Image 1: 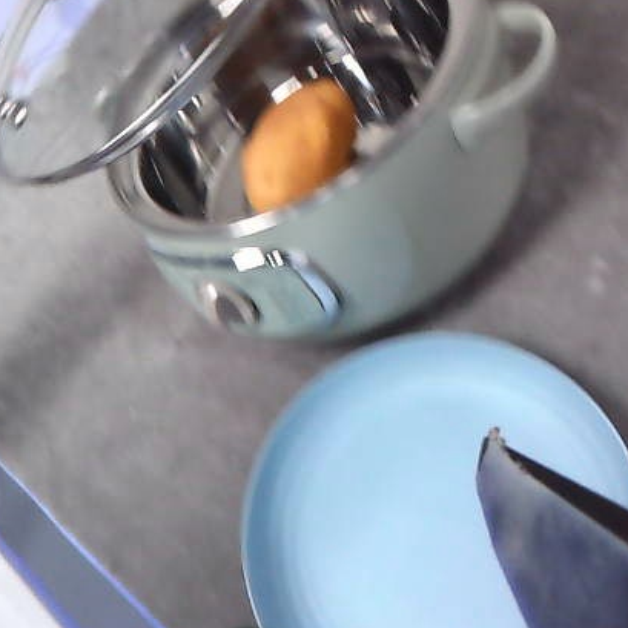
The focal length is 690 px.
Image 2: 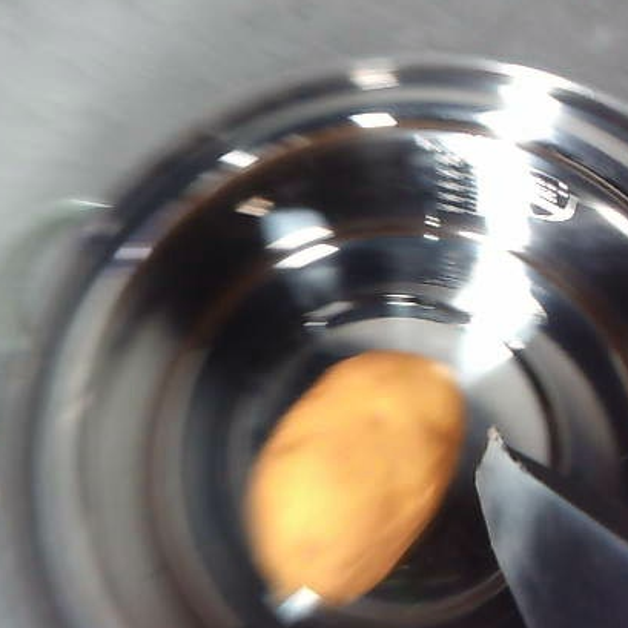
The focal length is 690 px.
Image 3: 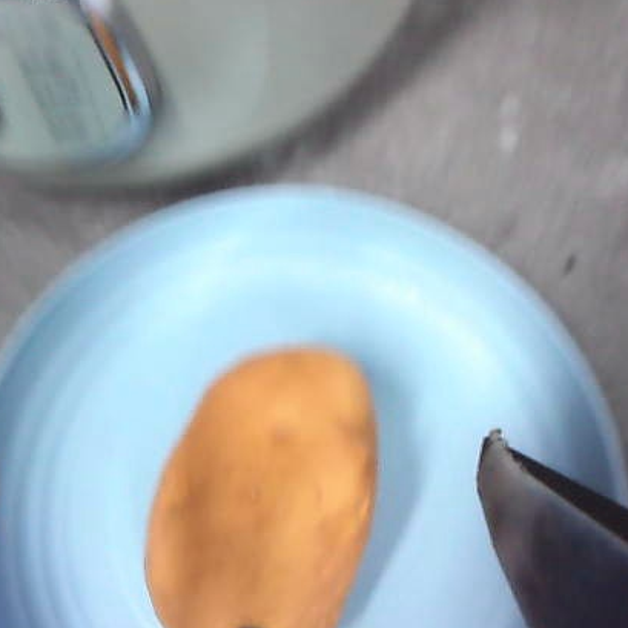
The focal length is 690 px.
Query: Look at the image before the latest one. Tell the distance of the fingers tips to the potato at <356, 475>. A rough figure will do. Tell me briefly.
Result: Close to 4 inches.
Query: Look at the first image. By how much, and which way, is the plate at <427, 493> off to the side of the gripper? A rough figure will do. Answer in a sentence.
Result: It's 4 inches right.
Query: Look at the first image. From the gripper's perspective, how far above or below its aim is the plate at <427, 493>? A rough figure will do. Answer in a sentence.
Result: Shift 6 inches down to line up.
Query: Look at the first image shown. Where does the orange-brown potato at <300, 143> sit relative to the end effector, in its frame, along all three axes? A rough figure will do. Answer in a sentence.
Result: Shift 1 inch right, 1 inch up and 12 inches forward.
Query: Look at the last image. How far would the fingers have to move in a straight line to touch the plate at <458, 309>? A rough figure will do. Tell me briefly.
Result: Something like 5 inches.
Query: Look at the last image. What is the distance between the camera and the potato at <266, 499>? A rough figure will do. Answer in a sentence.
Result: The depth is 7 inches.
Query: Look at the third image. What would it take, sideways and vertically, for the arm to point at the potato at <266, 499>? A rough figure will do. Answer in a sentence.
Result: Move 0 inches right and 1 inch down to align with the potato at <266, 499>.
